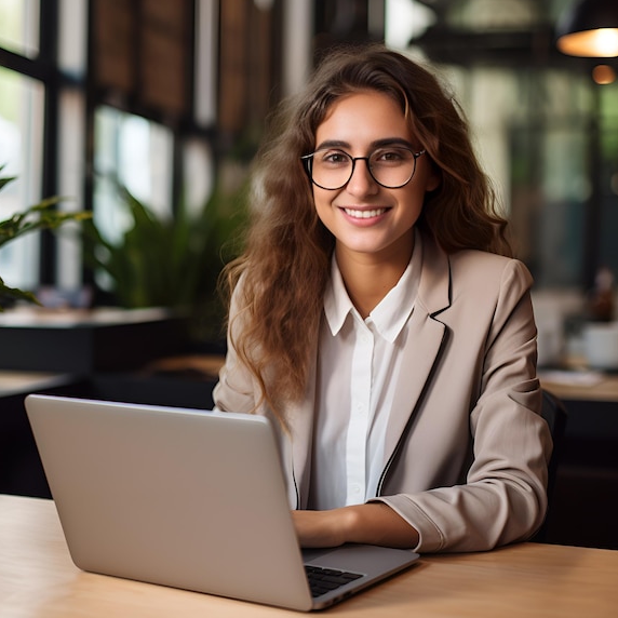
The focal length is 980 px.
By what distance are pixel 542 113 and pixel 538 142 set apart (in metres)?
0.22

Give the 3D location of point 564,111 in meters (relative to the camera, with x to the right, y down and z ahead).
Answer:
(2.02, -1.56, 7.73)

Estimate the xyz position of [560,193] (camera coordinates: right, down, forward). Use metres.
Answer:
(1.99, -0.91, 7.76)

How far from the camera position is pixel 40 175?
16.3 ft

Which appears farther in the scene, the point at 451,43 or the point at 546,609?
the point at 451,43

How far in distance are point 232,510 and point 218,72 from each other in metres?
6.22

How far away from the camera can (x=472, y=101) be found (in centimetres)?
786

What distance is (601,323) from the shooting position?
12.8 ft

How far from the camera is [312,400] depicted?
170 cm

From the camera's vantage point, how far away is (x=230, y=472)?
105cm

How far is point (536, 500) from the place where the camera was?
4.69 feet

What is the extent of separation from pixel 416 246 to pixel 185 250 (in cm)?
289

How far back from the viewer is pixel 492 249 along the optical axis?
6.23 ft

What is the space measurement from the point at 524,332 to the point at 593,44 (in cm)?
262

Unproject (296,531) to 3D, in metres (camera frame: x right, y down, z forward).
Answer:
(-0.01, 0.26, 1.13)

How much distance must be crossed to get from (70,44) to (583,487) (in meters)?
3.68

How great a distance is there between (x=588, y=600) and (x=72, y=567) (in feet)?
2.05

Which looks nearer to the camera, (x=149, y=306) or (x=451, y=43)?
(x=149, y=306)

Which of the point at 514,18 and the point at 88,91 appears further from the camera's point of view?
the point at 514,18

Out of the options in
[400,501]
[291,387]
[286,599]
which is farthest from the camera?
[291,387]

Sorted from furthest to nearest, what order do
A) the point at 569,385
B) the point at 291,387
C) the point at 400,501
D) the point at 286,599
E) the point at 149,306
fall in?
the point at 149,306, the point at 569,385, the point at 291,387, the point at 400,501, the point at 286,599

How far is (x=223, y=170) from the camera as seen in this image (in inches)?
271

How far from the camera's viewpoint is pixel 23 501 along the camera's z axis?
155 cm
